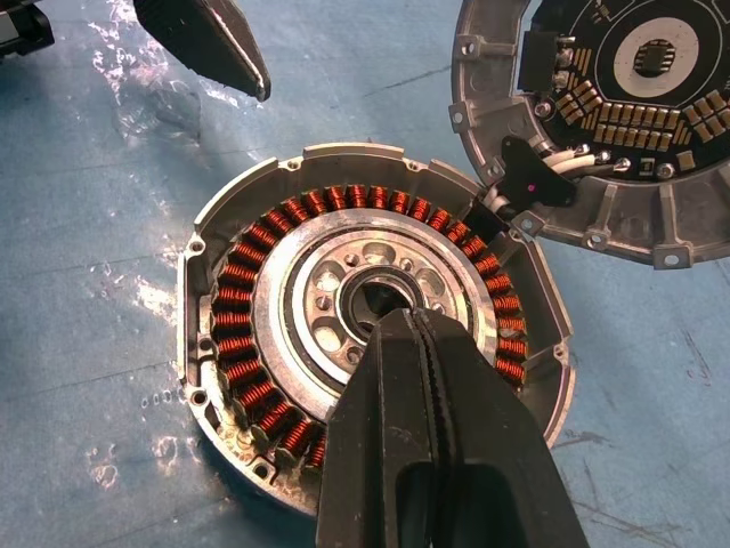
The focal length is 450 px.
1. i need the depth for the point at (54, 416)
0.111 m
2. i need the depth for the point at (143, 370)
0.120 m
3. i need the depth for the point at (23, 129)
0.143 m
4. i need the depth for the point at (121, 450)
0.111 m
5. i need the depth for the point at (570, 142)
0.115 m
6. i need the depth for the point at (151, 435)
0.114 m
